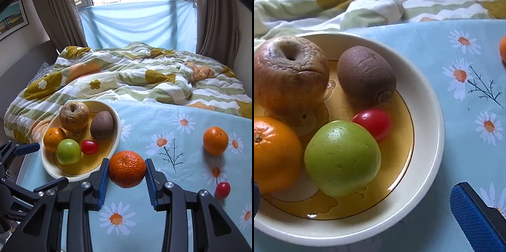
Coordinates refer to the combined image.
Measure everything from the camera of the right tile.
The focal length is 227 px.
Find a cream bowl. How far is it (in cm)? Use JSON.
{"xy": [431, 113], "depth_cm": 18.5}
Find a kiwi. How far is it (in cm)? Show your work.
Pixel: (366, 77)
Edge pixels: (342, 88), (388, 63)
Size in pixels = √((388 − 342)² + (88 − 63)²) = 52 px
True size ≈ 4.8 cm
Depth = focal length × true size / size in pixels = 227 × 4.8 / 52 = 21.0 cm
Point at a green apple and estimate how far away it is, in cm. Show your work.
Pixel: (342, 157)
Edge pixels: (309, 175), (374, 138)
Size in pixels = √((374 − 309)² + (175 − 138)²) = 75 px
True size ≈ 5.0 cm
Depth = focal length × true size / size in pixels = 227 × 5.0 / 75 = 15.1 cm
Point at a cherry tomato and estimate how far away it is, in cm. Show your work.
Pixel: (373, 123)
Edge pixels: (362, 111), (390, 133)
Size in pixels = √((390 − 362)² + (133 − 111)²) = 36 px
True size ≈ 2.9 cm
Depth = focal length × true size / size in pixels = 227 × 2.9 / 36 = 18.3 cm
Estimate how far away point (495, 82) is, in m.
0.255
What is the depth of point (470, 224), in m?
0.084
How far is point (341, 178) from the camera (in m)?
0.139
